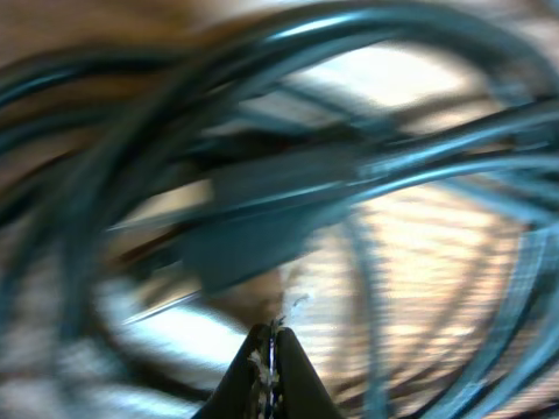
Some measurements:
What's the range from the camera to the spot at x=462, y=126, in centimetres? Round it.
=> 9 centimeters.
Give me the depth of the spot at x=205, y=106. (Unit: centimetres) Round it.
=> 7 centimeters.
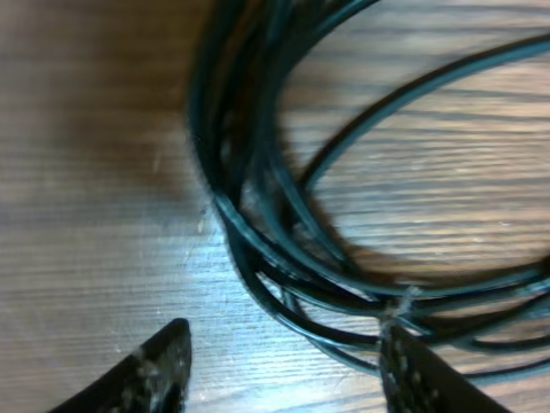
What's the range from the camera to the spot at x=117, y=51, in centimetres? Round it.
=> 9 centimeters.
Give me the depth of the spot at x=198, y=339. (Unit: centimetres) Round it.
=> 14 centimeters.
